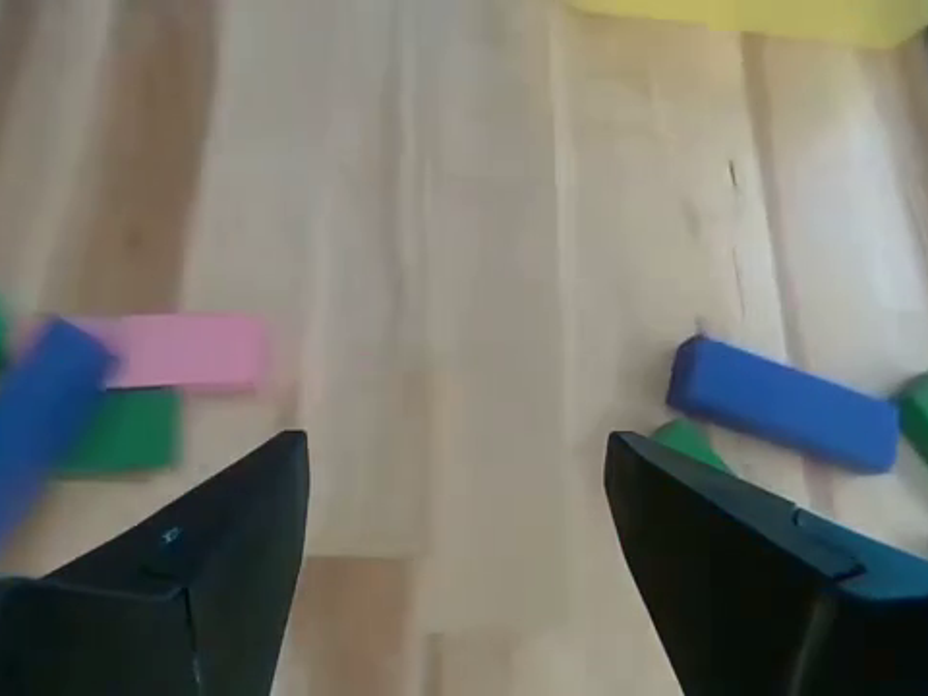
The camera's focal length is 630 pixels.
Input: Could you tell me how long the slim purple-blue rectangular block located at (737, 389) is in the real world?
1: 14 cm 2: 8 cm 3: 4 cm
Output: 2: 8 cm
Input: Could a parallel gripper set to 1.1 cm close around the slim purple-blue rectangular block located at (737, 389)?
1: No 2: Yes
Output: 1: No
